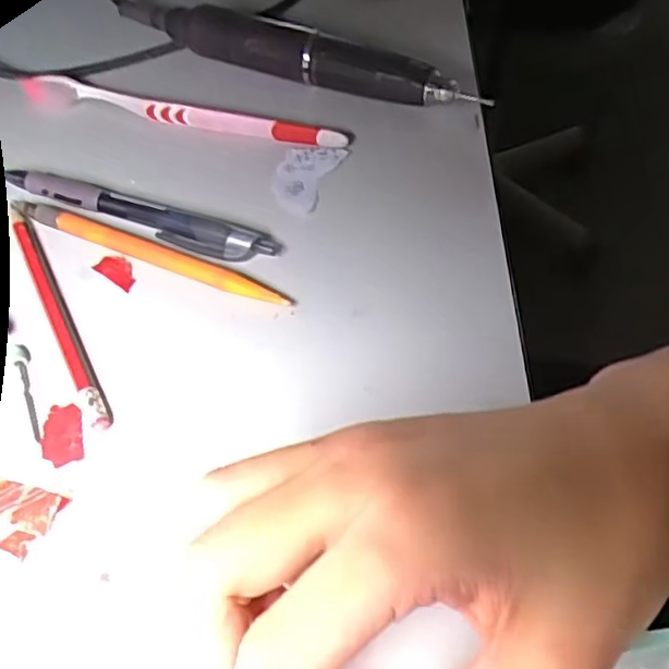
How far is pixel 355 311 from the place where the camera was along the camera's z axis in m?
0.289

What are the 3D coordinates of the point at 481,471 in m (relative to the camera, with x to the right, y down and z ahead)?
(0.033, 0.031, 0.161)

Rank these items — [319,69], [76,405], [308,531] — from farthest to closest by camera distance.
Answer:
[319,69] > [76,405] > [308,531]

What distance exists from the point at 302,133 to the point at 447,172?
0.073m

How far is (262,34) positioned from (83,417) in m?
0.221

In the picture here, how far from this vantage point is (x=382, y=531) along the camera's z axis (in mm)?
152

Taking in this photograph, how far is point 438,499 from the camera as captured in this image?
154 millimetres

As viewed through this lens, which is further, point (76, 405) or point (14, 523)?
point (76, 405)

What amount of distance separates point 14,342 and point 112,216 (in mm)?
73

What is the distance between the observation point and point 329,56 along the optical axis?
35.3 centimetres

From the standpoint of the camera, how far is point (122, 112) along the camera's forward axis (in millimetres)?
371

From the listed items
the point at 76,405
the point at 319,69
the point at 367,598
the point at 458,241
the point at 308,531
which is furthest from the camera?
the point at 319,69

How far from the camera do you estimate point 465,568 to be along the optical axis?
152 mm

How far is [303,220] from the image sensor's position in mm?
322

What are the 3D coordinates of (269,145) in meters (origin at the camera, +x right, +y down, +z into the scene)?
(-0.032, -0.092, 0.348)

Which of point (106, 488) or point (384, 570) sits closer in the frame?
point (384, 570)

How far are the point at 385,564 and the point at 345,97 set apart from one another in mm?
276

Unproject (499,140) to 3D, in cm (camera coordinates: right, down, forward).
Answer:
(35.1, -41.3, 151.5)

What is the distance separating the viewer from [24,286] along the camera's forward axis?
30.4 centimetres

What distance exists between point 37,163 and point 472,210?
22.3cm

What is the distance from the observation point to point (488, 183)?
32.9 cm

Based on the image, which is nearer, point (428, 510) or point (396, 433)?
point (428, 510)

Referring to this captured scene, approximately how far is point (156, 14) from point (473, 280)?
242mm
